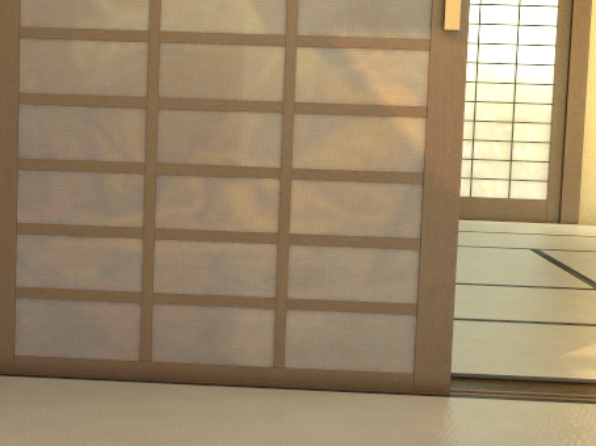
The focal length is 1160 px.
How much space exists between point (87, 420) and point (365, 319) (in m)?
0.86

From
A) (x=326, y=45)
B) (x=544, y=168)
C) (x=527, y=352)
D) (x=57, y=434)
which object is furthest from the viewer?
(x=544, y=168)

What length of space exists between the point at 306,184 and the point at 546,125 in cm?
630

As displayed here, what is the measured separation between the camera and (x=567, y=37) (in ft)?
29.8

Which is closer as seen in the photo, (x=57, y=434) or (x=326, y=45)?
(x=57, y=434)

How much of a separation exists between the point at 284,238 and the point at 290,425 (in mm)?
598

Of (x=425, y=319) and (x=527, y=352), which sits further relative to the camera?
(x=527, y=352)

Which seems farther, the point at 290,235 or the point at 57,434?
the point at 290,235

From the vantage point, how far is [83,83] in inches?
125

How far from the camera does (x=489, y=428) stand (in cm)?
287

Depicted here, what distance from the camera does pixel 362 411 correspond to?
2.98m

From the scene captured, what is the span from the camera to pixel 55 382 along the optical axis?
3.14 meters

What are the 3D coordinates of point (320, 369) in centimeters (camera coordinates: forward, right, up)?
(324, 6, -41)

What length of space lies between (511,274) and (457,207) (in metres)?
2.76

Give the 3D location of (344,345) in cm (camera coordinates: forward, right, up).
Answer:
(324, 13, -34)

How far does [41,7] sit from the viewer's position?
3162 millimetres

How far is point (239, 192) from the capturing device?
3200 millimetres

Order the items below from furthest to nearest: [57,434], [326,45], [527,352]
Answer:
1. [527,352]
2. [326,45]
3. [57,434]

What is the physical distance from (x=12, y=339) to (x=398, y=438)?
1.16 m

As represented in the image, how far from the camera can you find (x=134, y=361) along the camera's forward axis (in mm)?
3240

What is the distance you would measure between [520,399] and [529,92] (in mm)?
6259

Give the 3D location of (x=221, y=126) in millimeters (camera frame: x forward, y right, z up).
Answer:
(3185, -211, 264)

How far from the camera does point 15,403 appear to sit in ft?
9.49
